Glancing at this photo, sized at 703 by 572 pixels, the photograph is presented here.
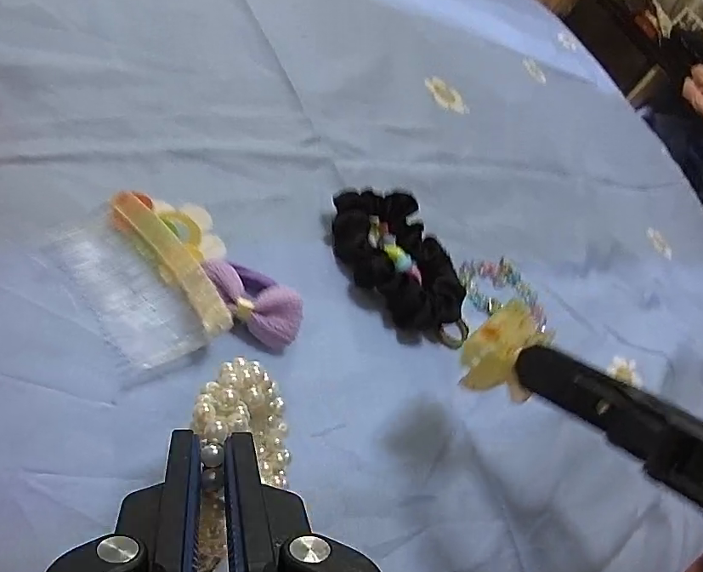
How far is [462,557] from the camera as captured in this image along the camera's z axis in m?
0.210

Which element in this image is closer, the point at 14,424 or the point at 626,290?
the point at 14,424

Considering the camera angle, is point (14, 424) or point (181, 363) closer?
point (14, 424)

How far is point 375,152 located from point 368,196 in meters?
0.076

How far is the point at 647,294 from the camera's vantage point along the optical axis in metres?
0.475

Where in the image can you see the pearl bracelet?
(241, 414)

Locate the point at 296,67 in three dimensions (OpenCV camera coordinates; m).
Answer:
(-0.034, -0.164, 0.373)

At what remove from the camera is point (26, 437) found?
0.152 meters

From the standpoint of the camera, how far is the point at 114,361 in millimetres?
187

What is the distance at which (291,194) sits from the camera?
11.48 inches

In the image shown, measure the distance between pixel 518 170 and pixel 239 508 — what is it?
43.7 centimetres

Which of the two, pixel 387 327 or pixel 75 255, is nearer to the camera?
pixel 75 255

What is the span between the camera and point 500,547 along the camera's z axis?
8.78 inches

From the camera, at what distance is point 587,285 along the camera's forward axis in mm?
411

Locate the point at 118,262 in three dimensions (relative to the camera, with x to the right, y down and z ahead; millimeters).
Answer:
(-100, -11, 212)

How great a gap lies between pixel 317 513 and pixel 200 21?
348mm

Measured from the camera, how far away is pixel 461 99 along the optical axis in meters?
0.489

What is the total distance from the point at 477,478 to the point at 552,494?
0.192 feet
